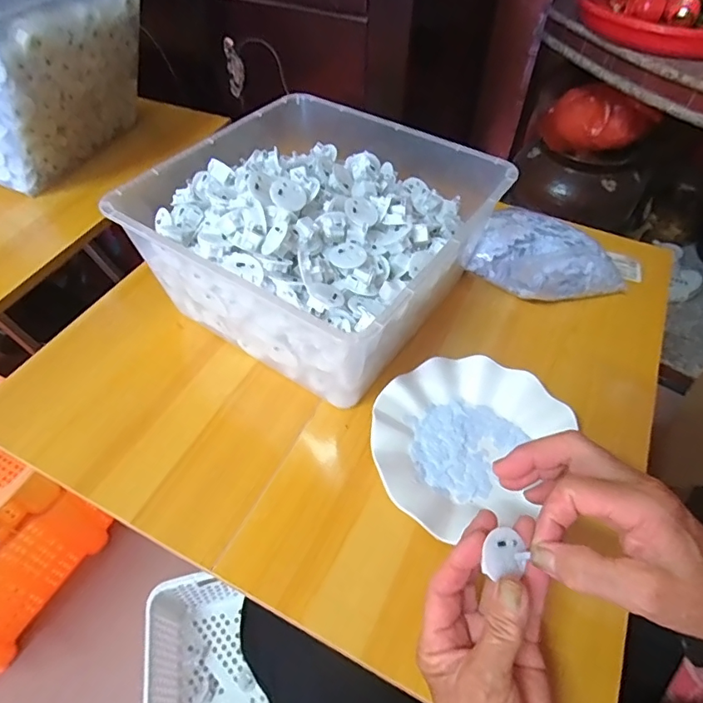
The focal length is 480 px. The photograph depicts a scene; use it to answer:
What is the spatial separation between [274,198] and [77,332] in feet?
0.883

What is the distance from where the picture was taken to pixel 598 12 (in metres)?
0.856

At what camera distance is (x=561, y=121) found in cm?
104.6

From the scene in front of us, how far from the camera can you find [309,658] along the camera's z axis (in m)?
0.397

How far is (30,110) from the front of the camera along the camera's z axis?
0.602 metres

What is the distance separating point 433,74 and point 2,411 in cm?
120.3

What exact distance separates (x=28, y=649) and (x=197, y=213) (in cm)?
79.5

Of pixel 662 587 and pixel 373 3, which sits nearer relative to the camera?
pixel 662 587

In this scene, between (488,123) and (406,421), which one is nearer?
(406,421)

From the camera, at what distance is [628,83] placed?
86.3 centimetres

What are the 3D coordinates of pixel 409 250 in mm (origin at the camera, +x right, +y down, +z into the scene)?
(54, -93, 447)

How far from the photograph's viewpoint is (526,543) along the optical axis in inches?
12.03

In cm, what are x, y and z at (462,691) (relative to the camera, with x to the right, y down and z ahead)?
(6.2, 19.1, 27.1)

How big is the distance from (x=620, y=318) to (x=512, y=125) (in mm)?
908

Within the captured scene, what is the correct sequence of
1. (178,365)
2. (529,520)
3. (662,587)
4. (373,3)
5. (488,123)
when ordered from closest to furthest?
(662,587)
(529,520)
(178,365)
(373,3)
(488,123)

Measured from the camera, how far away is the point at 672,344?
111.3 cm

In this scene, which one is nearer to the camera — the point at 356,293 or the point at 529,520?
the point at 529,520

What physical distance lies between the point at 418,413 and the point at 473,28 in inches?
41.88

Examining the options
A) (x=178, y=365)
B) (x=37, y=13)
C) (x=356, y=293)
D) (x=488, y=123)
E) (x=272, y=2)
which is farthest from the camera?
(x=488, y=123)

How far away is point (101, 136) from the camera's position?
769mm

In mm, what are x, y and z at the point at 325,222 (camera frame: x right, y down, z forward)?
(-23, -113, 423)

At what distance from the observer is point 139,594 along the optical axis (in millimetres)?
935

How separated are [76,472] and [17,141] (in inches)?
18.11
